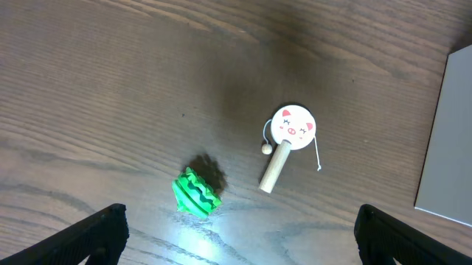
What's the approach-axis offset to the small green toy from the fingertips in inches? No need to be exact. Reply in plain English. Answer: 4 in from the fingertips.
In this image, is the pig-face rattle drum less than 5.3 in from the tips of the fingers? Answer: nope
